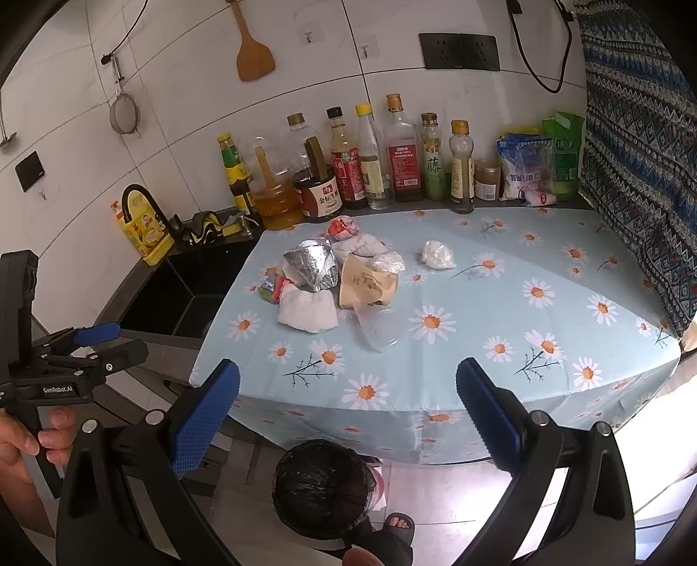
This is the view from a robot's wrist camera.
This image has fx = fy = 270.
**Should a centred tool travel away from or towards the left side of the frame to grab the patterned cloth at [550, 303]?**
Away from

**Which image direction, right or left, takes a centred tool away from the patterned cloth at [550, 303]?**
Left

